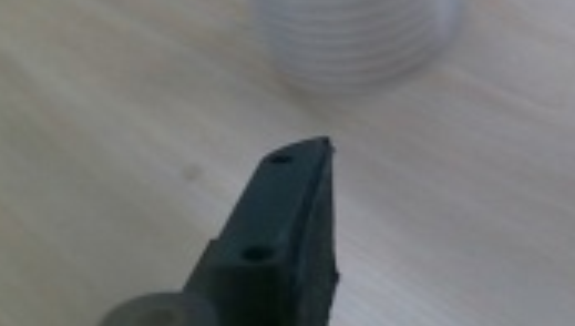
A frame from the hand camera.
distance from camera to the spot at pixel (x=201, y=158): 233 mm
sensor-to-spot at pixel (x=257, y=74) distance: 254 mm
depth to the spot at pixel (x=8, y=38): 307 mm
more distant of the spot at pixel (x=71, y=18) / the spot at pixel (x=317, y=4): the spot at pixel (x=71, y=18)
the spot at pixel (x=317, y=4) to the spot at pixel (x=201, y=158) straight line: 60 mm
